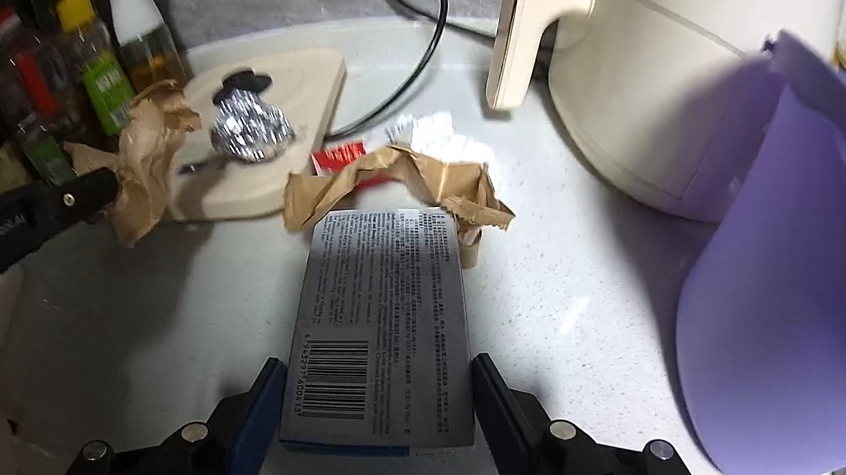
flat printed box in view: yes
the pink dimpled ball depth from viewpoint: not in view
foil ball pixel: (252,130)
